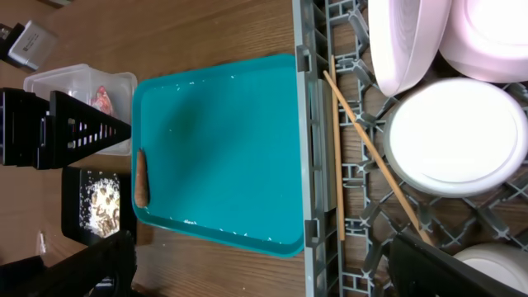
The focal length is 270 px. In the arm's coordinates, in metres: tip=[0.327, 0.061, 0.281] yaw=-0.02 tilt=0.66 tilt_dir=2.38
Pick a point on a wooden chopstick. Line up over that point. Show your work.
Wooden chopstick: at (393, 184)
Where the gripper would land: (372, 174)
Error right in the picture ≈ 0.026 m
Error up in the picture ≈ -0.005 m
Picture right, in the arm's axes = (cos(yaw), sin(yaw)) = (cos(-0.02), sin(-0.02)) = (1.000, -0.020)
Picture up, in the arm's axes = (-sin(yaw), cos(yaw)) = (0.020, 1.000)
Move = error right × picture right + error up × picture up = 0.026 × (1.000, -0.020) + (-0.005) × (0.020, 1.000) = (0.026, -0.006) m
Goal = tip + move = (0.327, 0.061) + (0.026, -0.006) = (0.353, 0.055) m
Distance to move = √(0.026² + (-0.006)²) = 0.027 m
Already lined up (within 0.02 m)? 0.027 ≥ 0.02, so no
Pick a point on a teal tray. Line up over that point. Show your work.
Teal tray: at (215, 115)
Where the gripper would land: (372, 174)
Error right in the picture ≈ -0.263 m
Error up in the picture ≈ 0.091 m
Picture right, in the arm's axes = (cos(yaw), sin(yaw)) = (cos(-0.02), sin(-0.02)) = (1.000, -0.020)
Picture up, in the arm's axes = (-sin(yaw), cos(yaw)) = (0.020, 1.000)
Move = error right × picture right + error up × picture up = -0.263 × (1.000, -0.020) + 0.091 × (0.020, 1.000) = (-0.261, 0.096) m
Goal = tip + move = (0.327, 0.061) + (-0.261, 0.096) = (0.066, 0.157) m
Distance to move = √((-0.261)² + 0.096²) = 0.278 m
Already lined up (within 0.02 m)? 0.278 ≥ 0.02, so no
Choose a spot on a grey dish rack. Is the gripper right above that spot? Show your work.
Grey dish rack: at (336, 279)
Where the gripper would land: (372, 174)
Error right in the picture ≈ -0.038 m
Error up in the picture ≈ -0.134 m
Picture right, in the arm's axes = (cos(yaw), sin(yaw)) = (cos(-0.02), sin(-0.02)) = (1.000, -0.020)
Picture up, in the arm's axes = (-sin(yaw), cos(yaw)) = (0.020, 1.000)
Move = error right × picture right + error up × picture up = -0.038 × (1.000, -0.020) + (-0.134) × (0.020, 1.000) = (-0.041, -0.133) m
Goal = tip + move = (0.327, 0.061) + (-0.041, -0.133) = (0.286, -0.072) m
Distance to move = √((-0.041)² + (-0.133)²) = 0.139 m
Lined up (within 0.02 m)? 0.139 ≥ 0.02, so no
